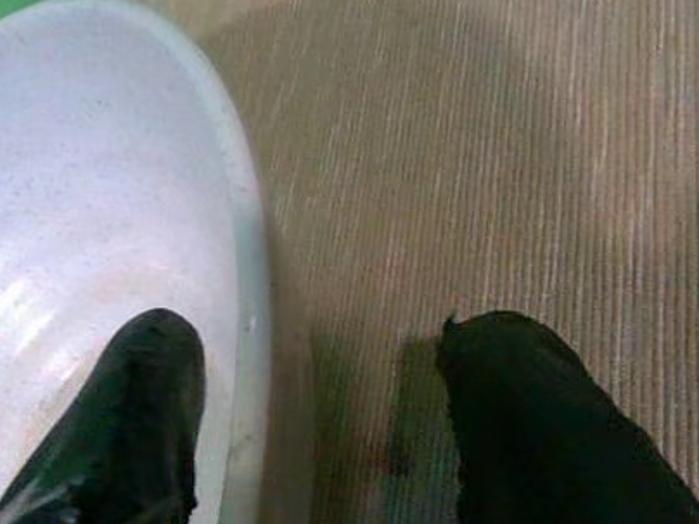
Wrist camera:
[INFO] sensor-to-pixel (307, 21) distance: 17.2 centimeters
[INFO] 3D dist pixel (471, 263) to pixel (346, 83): 5.6 centimeters
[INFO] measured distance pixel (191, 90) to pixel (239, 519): 6.4 centimeters
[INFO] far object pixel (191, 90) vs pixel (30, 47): pixel (30, 47)
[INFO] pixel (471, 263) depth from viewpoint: 12.0 centimeters
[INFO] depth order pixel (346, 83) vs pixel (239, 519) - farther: pixel (346, 83)
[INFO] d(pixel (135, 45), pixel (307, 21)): 6.2 centimeters
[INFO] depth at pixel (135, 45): 12.0 centimeters
